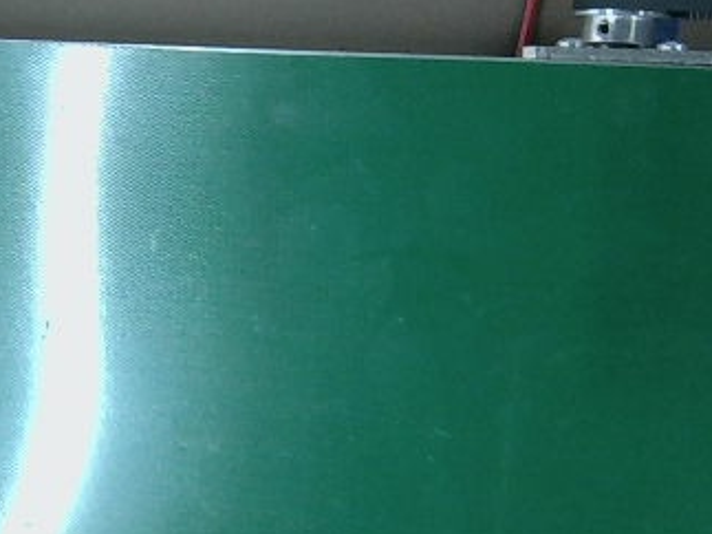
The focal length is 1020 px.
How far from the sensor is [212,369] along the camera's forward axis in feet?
0.941

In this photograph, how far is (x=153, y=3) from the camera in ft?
1.112

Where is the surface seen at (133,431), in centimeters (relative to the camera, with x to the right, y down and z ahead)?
(-6.4, 4.7, 29.3)

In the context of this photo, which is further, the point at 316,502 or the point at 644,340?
the point at 316,502

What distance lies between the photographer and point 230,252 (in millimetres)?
281

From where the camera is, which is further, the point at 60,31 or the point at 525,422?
the point at 60,31

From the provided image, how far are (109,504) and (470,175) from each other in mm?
142

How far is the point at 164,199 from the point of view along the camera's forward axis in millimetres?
282

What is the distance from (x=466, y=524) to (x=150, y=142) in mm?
136

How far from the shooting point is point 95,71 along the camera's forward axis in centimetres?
27.8

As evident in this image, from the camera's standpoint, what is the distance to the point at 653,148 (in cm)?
25.8

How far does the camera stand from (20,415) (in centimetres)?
29.8

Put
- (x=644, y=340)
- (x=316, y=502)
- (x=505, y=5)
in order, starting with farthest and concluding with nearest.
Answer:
(x=505, y=5) > (x=316, y=502) > (x=644, y=340)

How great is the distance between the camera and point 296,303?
28.0 cm

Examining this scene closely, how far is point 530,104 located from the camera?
0.261 m

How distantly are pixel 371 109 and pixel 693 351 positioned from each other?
0.105 m

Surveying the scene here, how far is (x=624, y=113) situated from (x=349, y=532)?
0.136 metres

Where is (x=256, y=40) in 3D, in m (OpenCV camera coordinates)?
(-0.033, -0.075, 0.335)

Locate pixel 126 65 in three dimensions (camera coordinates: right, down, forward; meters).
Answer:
(-0.063, -0.055, 0.276)

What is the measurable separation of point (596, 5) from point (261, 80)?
0.093 meters

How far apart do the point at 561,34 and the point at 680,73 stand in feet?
0.235

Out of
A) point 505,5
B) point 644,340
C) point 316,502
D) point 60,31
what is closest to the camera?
point 644,340

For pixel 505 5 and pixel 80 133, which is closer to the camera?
pixel 80 133
